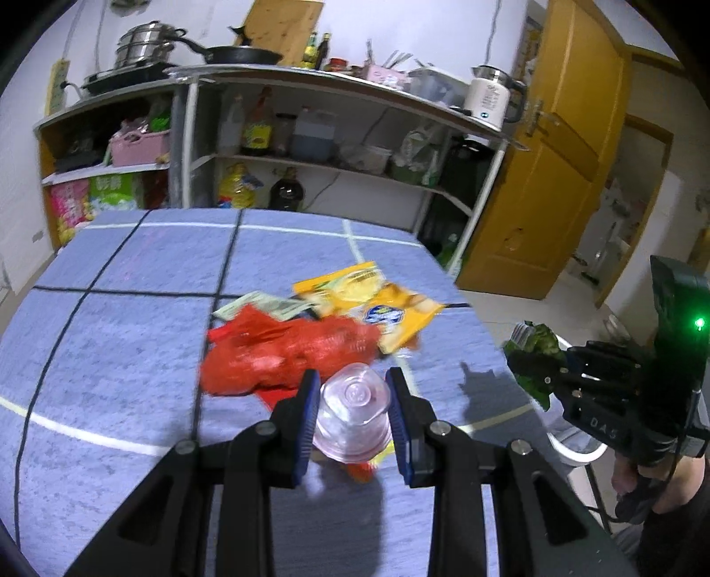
[request] From the camera, how far is the yellow door?
[reply] around 89.1cm
[request] Identify whichever of the spot at <517, 227> and the spot at <202, 170> lies farther from the camera.
[reply] the spot at <517, 227>
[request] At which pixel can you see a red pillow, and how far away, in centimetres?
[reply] not visible
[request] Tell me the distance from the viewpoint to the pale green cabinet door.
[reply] not in the image
[request] What's the distance from my viewpoint to the spot at <326, 294>?
[reply] around 26.0cm
